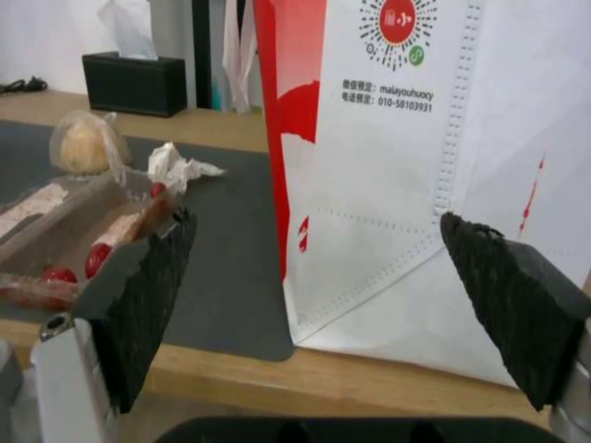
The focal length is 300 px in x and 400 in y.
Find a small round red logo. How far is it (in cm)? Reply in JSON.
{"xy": [394, 19], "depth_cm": 17.9}
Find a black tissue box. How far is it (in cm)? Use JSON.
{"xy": [122, 85], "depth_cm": 72.6}
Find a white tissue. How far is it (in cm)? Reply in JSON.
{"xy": [126, 19], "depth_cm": 71.0}
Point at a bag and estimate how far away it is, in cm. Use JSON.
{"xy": [413, 109], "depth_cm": 18.8}
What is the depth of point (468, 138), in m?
0.185
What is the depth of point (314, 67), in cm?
19.9
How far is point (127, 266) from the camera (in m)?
0.085
